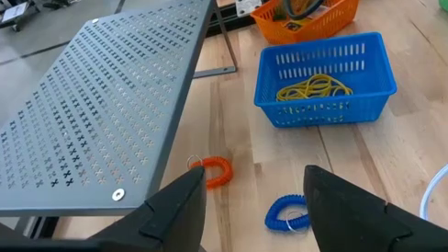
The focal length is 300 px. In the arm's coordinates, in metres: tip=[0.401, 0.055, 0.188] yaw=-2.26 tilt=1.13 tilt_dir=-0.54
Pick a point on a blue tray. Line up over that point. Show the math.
Blue tray: at (324, 80)
Where the gripper would land: below the image
Gap right in the image ~ 0.065 m
Gap up in the image ~ 0.266 m
Image right, in the arm's axes = (cos(yaw), sin(yaw)) = (cos(-2.26), sin(-2.26)) = (-0.636, -0.772)
Image up, in the arm's axes = (-sin(yaw), cos(yaw)) = (0.772, -0.636)
Move = gap right * image right + gap up * image up = 0.065 * (-0.636, -0.772) + 0.266 * (0.772, -0.636) = (0.164, -0.219) m
New position = tip + move = (0.401, 0.055) + (0.164, -0.219) = (0.565, -0.164) m
Length of the move = sqrt(0.164**2 + (-0.219)**2) = 0.274 m
Lined up already (within 0.02 m)? 0.274 >= 0.02, so no
